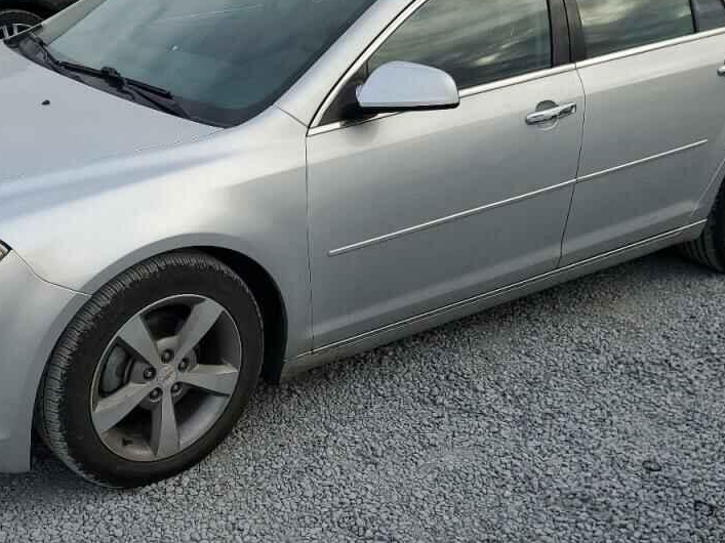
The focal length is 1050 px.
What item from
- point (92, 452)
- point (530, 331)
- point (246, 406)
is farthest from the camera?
point (530, 331)

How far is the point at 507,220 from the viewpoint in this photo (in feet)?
11.9

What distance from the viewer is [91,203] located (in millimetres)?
2672

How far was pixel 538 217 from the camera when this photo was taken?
3743 millimetres

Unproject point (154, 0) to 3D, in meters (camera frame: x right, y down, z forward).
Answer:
(-0.77, -1.01, 3.83)

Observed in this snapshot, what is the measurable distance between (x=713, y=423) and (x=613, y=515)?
727 mm

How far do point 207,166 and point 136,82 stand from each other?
64 cm

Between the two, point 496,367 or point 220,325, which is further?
point 496,367

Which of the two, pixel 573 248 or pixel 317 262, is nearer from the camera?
pixel 317 262

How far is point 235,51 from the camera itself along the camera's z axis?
3.34m

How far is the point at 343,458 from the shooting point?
325 cm

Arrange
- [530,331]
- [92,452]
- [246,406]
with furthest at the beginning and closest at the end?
[530,331] → [246,406] → [92,452]

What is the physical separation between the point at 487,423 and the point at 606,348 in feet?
2.63

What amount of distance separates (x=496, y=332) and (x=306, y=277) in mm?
1229

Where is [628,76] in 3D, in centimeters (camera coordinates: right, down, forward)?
(96, -71, 391)

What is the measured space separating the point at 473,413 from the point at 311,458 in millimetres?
615

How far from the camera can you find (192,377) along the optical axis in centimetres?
298

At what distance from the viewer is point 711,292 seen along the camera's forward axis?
4.64 meters

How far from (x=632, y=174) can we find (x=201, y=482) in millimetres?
2006

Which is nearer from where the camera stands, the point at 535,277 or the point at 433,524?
the point at 433,524

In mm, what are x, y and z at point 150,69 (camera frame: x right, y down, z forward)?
(-699, -668, 3400)

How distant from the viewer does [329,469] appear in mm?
3191

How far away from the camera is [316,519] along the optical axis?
2.94 m
